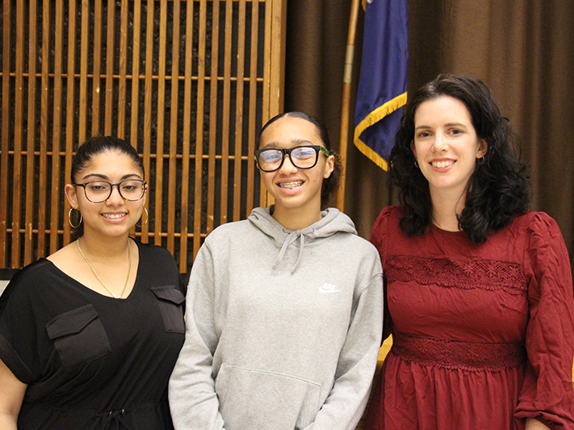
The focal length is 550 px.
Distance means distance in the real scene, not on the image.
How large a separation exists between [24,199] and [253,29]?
5.46 feet

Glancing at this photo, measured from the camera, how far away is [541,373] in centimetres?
138

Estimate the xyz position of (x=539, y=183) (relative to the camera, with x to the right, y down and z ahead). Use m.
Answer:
(1.71, -0.21, 3.66)

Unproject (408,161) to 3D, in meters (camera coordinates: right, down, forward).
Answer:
(0.39, -0.17, 1.74)

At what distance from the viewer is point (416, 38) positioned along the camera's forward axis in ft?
12.1

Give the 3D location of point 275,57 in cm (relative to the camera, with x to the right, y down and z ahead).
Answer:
(-6, -89, 309)

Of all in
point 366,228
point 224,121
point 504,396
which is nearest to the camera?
point 504,396

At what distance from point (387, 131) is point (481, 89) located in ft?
6.03

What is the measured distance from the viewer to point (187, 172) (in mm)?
3120

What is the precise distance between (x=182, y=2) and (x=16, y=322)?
223cm

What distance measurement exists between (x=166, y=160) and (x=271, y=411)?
202 cm

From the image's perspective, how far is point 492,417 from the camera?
148cm

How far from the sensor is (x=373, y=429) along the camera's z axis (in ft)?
5.39

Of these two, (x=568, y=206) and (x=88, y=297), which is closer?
(x=88, y=297)

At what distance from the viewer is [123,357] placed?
61.0 inches

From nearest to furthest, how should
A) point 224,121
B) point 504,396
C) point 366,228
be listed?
point 504,396 < point 224,121 < point 366,228

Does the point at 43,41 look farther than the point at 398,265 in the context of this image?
Yes

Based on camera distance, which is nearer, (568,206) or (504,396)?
(504,396)

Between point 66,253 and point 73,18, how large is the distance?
1960mm

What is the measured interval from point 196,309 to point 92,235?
400 millimetres

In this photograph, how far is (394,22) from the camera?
3366 millimetres

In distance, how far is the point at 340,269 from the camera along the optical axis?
5.14ft

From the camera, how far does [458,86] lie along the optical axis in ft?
5.05
